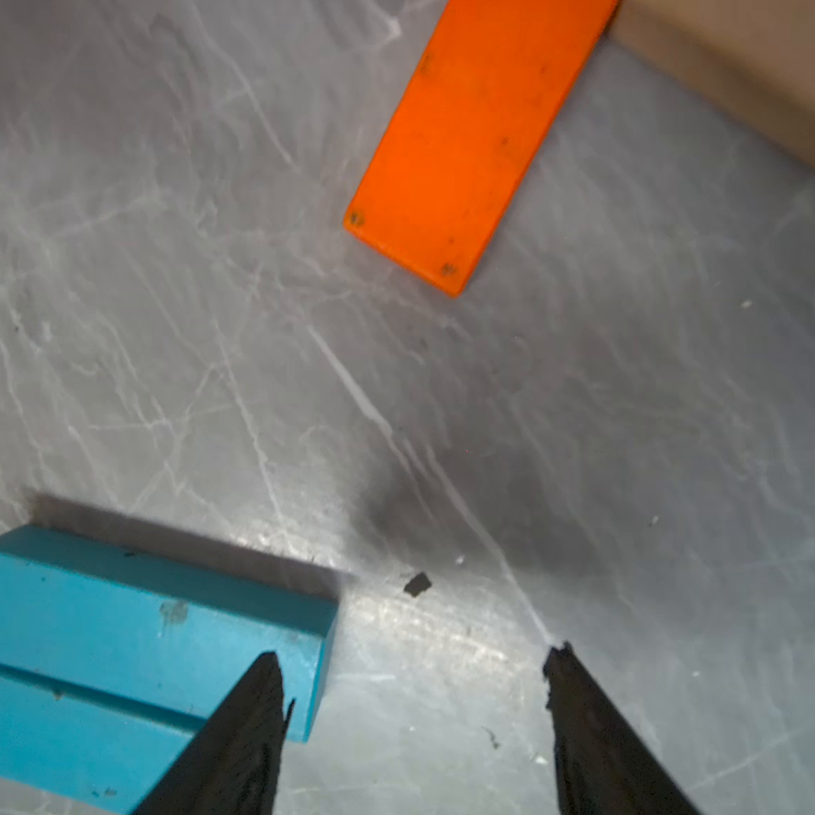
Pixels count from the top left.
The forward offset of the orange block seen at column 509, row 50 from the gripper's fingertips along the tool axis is 0.050 metres.
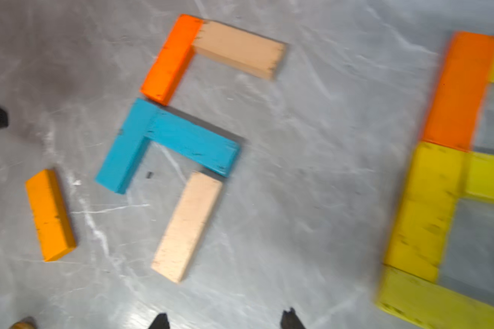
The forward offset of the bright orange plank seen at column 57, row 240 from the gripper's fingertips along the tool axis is 0.135 metres.
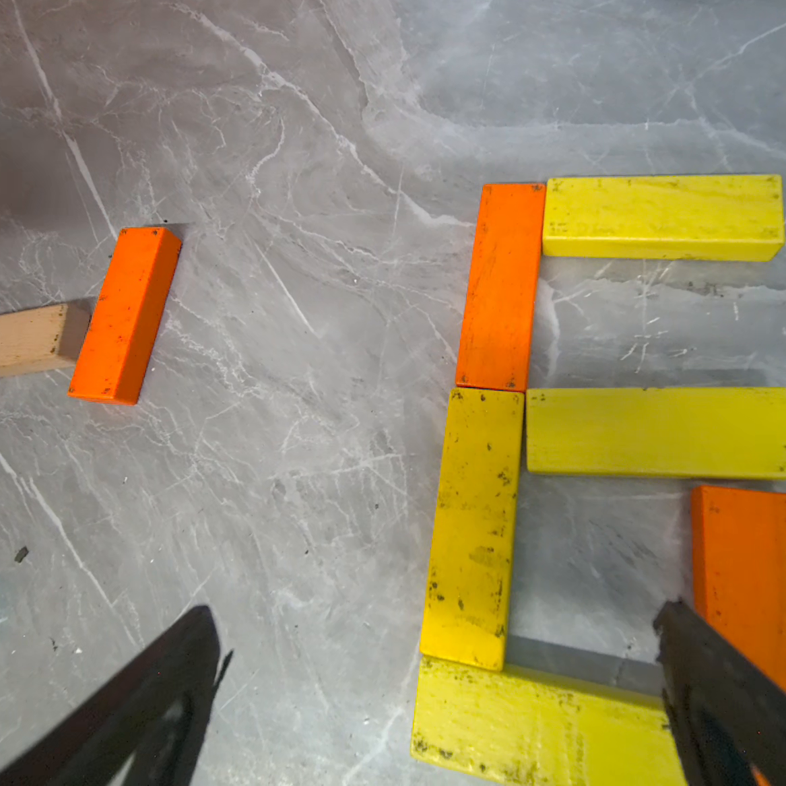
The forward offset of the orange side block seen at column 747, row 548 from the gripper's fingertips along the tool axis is 0.046 metres.
